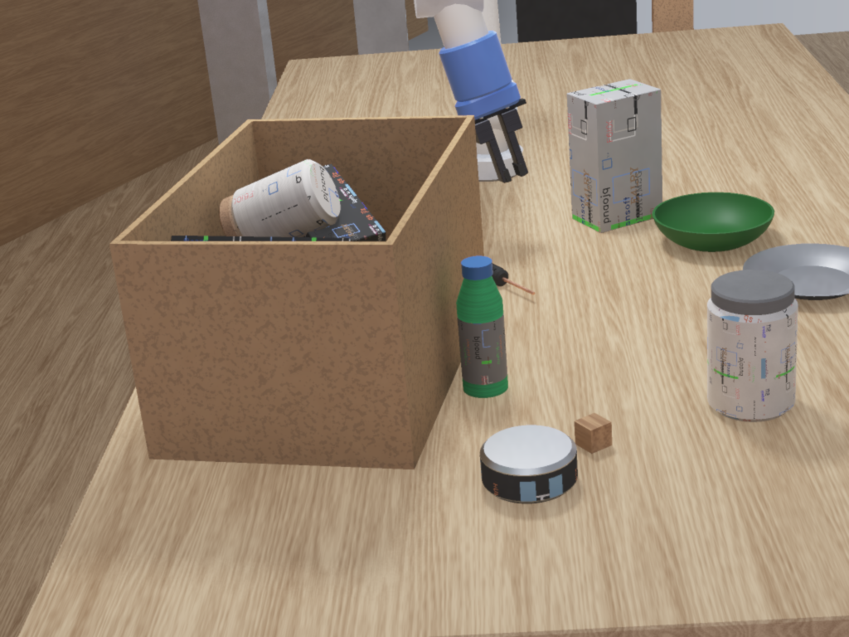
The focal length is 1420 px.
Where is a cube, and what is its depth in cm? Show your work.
Position in the image: (593, 433)
Endpoints: (592, 414), (594, 452)
Apparent size = sqrt((594 - 592)^2 + (452 - 414)^2) = 38 px
Real size ≈ 3.5 cm
Distance = focal length * real size / apparent size = 1420 * 3.5 / 38 = 130.8 cm
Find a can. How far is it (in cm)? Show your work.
Position in the image: (529, 464)
Endpoints: (480, 464), (577, 464)
Apparent size = 577 - 480 = 97 px
Real size ≈ 8.4 cm
Distance = focal length * real size / apparent size = 1420 * 8.4 / 97 = 123.0 cm
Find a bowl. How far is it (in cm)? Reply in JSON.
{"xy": [713, 220], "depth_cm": 177.4}
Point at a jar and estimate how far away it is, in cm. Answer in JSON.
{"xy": [283, 204], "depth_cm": 141.9}
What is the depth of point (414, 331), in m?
1.286
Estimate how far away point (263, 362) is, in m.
1.278
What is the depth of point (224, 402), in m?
1.306
